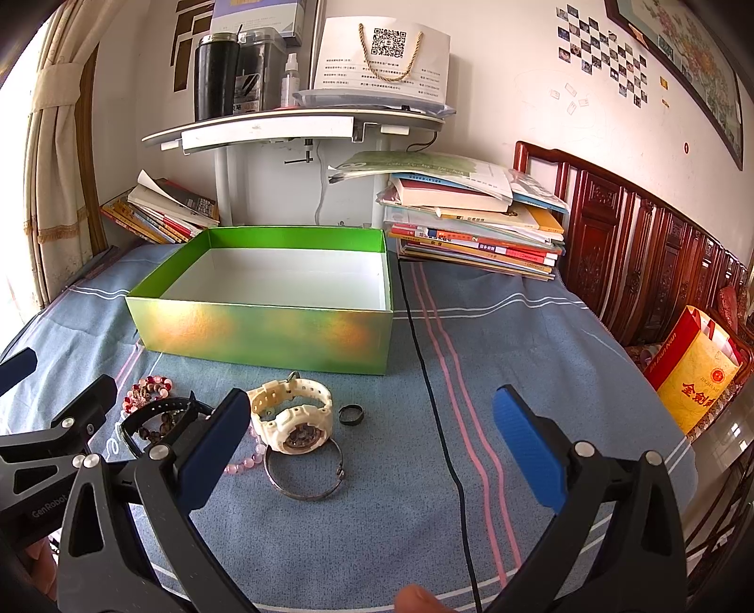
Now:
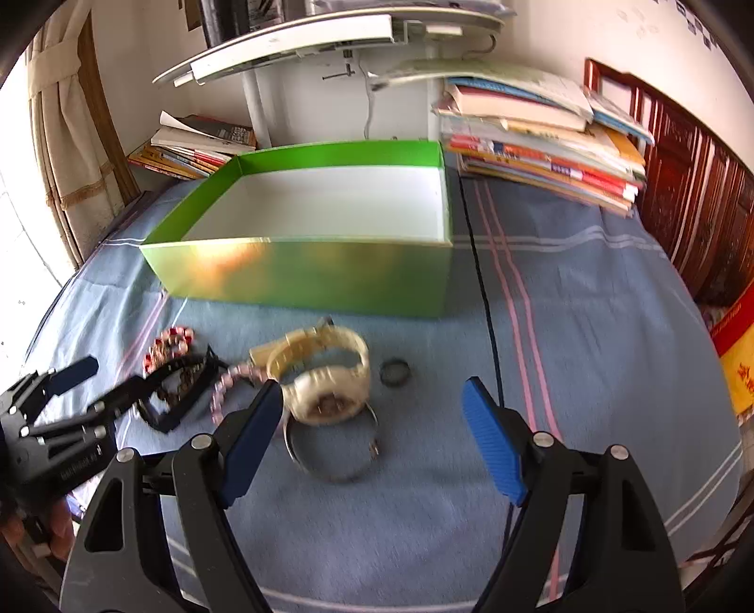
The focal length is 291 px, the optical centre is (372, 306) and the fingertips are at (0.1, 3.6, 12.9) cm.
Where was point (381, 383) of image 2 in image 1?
[340, 423]
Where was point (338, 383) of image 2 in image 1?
[310, 415]
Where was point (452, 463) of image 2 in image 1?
[406, 480]
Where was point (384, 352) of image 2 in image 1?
[341, 399]
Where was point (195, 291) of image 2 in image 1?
[172, 346]
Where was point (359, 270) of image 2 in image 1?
[317, 334]
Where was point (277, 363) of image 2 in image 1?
[254, 406]
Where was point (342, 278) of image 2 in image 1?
[303, 341]
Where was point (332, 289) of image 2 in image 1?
[295, 351]
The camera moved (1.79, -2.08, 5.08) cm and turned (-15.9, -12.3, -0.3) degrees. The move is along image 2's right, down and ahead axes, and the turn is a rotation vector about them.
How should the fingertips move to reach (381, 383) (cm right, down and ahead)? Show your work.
In image 1: (340, 423)
Lens distortion: too large to triangulate
Estimated depth ≈ 18.9 cm
Right of the camera = (x − centre x) × depth / focal length = (381 − 372) × 18.9 / 291 = 0.6 cm
Down from the camera = (y − centre y) × depth / focal length = (383 − 306) × 18.9 / 291 = 5.0 cm
Offset = (right, down, depth) − fingertips = (0.6, 5.0, 18.9) − (0.1, 3.6, 12.9) = (0.5, 1.4, 6.0) cm
Would the fingertips close on that exact spot? no
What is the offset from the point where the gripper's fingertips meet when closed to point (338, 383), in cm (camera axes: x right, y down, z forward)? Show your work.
In image 1: (310, 415)
Lens distortion: too large to triangulate
Estimated depth ≈ 14.9 cm
Right of the camera ≈ -1.8 cm
Down from the camera ≈ 4.1 cm
Offset = (right, down, depth) − fingertips = (-1.8, 4.1, 14.9) − (0.1, 3.6, 12.9) = (-1.9, 0.5, 2.0) cm
Would the fingertips close on that exact spot? no
